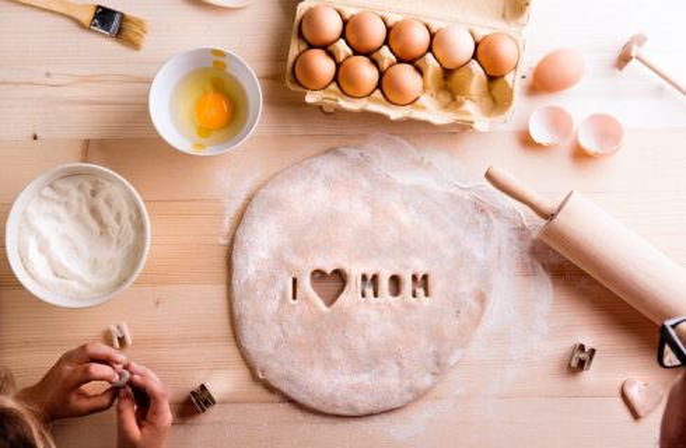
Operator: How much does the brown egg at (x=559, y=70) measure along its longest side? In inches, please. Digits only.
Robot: 2.3
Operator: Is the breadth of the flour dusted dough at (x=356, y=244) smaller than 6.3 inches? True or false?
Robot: false
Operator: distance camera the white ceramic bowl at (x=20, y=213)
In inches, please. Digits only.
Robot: 38.2
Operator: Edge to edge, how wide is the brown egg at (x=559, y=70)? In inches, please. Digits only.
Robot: 1.6
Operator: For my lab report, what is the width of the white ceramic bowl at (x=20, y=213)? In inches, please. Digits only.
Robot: 5.5
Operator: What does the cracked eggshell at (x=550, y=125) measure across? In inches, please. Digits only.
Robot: 1.8
